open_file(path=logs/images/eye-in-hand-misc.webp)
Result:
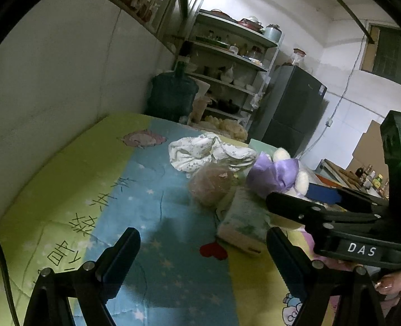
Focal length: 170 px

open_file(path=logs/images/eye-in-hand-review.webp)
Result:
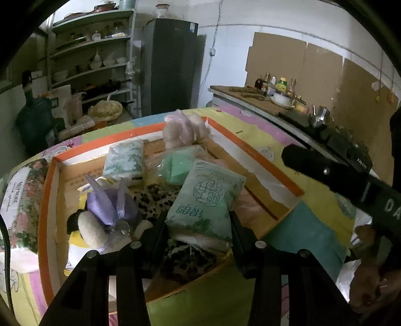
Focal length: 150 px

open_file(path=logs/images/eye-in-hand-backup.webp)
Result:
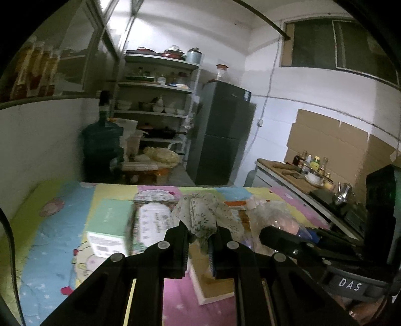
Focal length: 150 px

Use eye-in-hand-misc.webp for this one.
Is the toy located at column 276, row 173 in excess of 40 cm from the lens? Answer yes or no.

no

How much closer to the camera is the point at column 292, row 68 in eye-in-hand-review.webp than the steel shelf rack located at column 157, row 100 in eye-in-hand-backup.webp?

92.2 cm

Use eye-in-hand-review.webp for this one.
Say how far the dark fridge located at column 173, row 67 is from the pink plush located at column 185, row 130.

176.1 cm

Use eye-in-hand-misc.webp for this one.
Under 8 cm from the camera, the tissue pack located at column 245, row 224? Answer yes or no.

no

